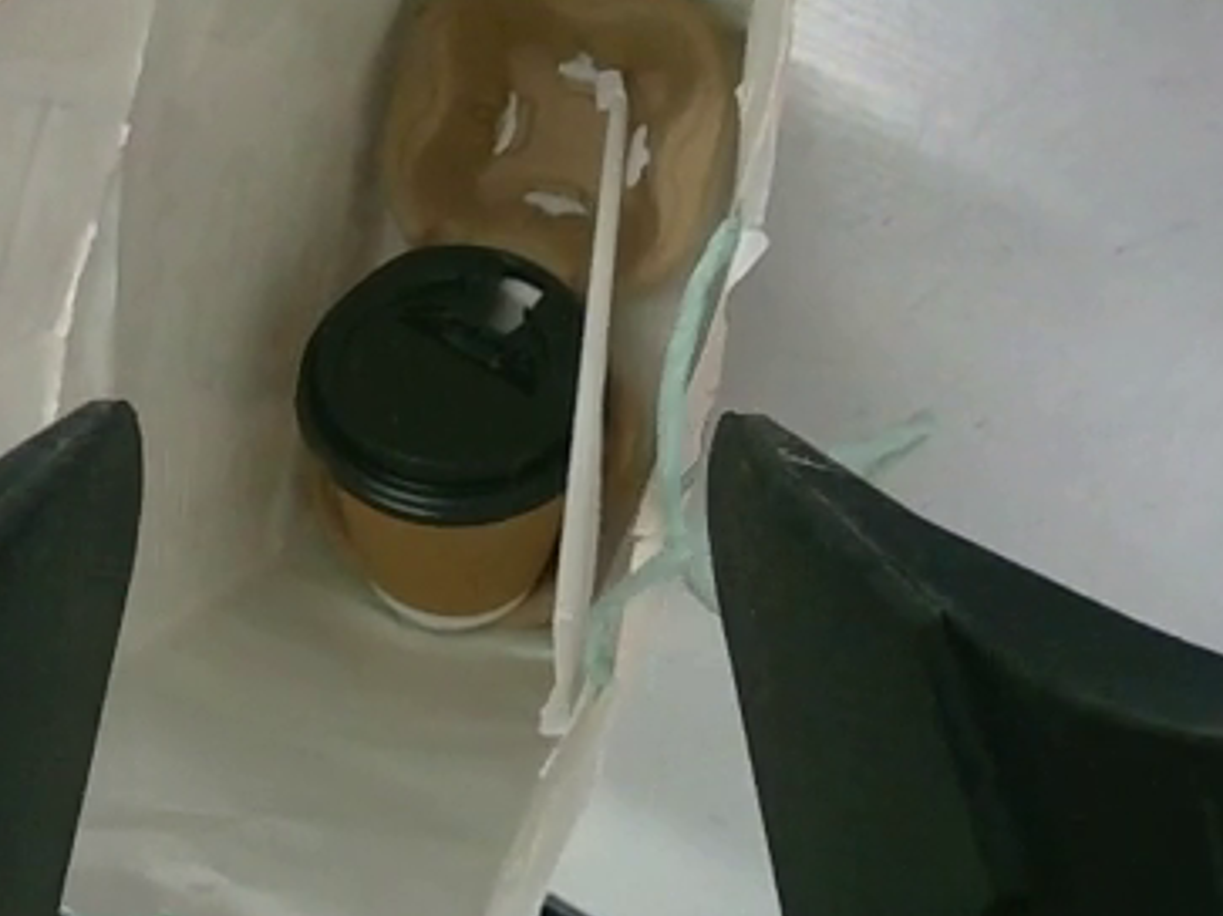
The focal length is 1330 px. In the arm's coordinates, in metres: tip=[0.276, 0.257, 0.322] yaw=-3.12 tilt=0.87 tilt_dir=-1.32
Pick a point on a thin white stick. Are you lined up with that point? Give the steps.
Thin white stick: pixel (594, 277)
Spot straight below the gripper: (662, 307)
Error right in the picture ≈ -0.015 m
Error up in the picture ≈ 0.010 m
Picture right, in the arm's axes = (cos(yaw), sin(yaw)) = (cos(-3.12), sin(-3.12)) = (-1.000, -0.022)
Picture up, in the arm's axes = (-sin(yaw), cos(yaw)) = (0.022, -1.000)
Move = error right * picture right + error up * picture up = -0.015 * (-1.000, -0.022) + 0.010 * (0.022, -1.000) = (0.015, -0.010) m
Goal = tip + move = (0.276, 0.257) + (0.015, -0.010) = (0.291, 0.247) m
Distance to move = sqrt(0.015^2 + (-0.010)^2) = 0.018 m
Lined up (within 0.02 m)? 0.018 < 0.02, so yes
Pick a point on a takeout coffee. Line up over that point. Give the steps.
Takeout coffee: pixel (446, 392)
Spot straight below the gripper: (662, 307)
Error right in the picture ≈ -0.051 m
Error up in the picture ≈ -0.021 m
Picture right, in the arm's axes = (cos(yaw), sin(yaw)) = (cos(-3.12), sin(-3.12)) = (-1.000, -0.022)
Picture up, in the arm's axes = (-sin(yaw), cos(yaw)) = (0.022, -1.000)
Move = error right * picture right + error up * picture up = -0.051 * (-1.000, -0.022) + (-0.021) * (0.022, -1.000) = (0.051, 0.022) m
Goal = tip + move = (0.276, 0.257) + (0.051, 0.022) = (0.327, 0.279) m
Distance to move = sqrt(0.051^2 + 0.022^2) = 0.056 m
Lined up before the move (within 0.02 m)? 0.056 >= 0.02, so no
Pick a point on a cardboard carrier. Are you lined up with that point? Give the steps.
Cardboard carrier: pixel (554, 72)
Spot straight below the gripper: (662, 307)
Error right in the picture ≈ -0.040 m
Error up in the picture ≈ 0.079 m
Picture right, in the arm's axes = (cos(yaw), sin(yaw)) = (cos(-3.12), sin(-3.12)) = (-1.000, -0.022)
Picture up, in the arm's axes = (-sin(yaw), cos(yaw)) = (0.022, -1.000)
Move = error right * picture right + error up * picture up = -0.040 * (-1.000, -0.022) + 0.079 * (0.022, -1.000) = (0.042, -0.078) m
Goal = tip + move = (0.276, 0.257) + (0.042, -0.078) = (0.318, 0.179) m
Distance to move = sqrt(0.042^2 + (-0.078)^2) = 0.089 m
Lined up (within 0.02 m)? 0.089 >= 0.02, so no
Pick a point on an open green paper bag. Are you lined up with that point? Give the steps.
Open green paper bag: pixel (18, 240)
Spot straight below the gripper: (662, 307)
Error right in the picture ≈ -0.107 m
Error up in the picture ≈ 0.020 m
Picture right, in the arm's axes = (cos(yaw), sin(yaw)) = (cos(-3.12), sin(-3.12)) = (-1.000, -0.022)
Picture up, in the arm's axes = (-sin(yaw), cos(yaw)) = (0.022, -1.000)
Move = error right * picture right + error up * picture up = -0.107 * (-1.000, -0.022) + 0.020 * (0.022, -1.000) = (0.107, -0.018) m
Goal = tip + move = (0.276, 0.257) + (0.107, -0.018) = (0.383, 0.239) m
Distance to move = sqrt(0.107^2 + (-0.018)^2) = 0.109 m
Lined up (within 0.02 m)? 0.109 >= 0.02, so no
